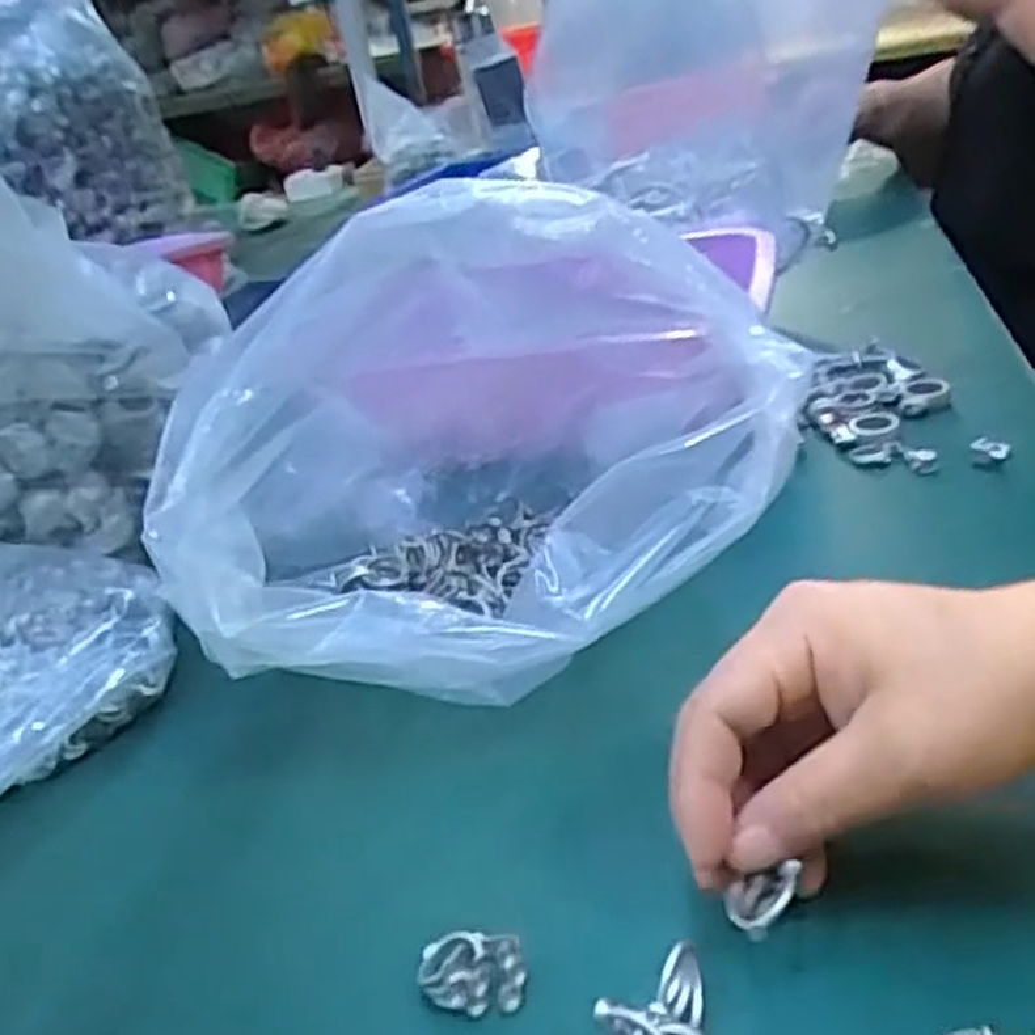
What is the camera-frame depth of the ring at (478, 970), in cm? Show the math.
Edge pixels: (416, 976), (528, 976)
True size parallel to the image plane ≈ 3.2 cm
Size in pixels = 528 - 416 = 112 px
Focal length ≈ 1030 px
Depth = focal length * true size / size in pixels = 1030 * 3.2 / 112 = 29.4 cm
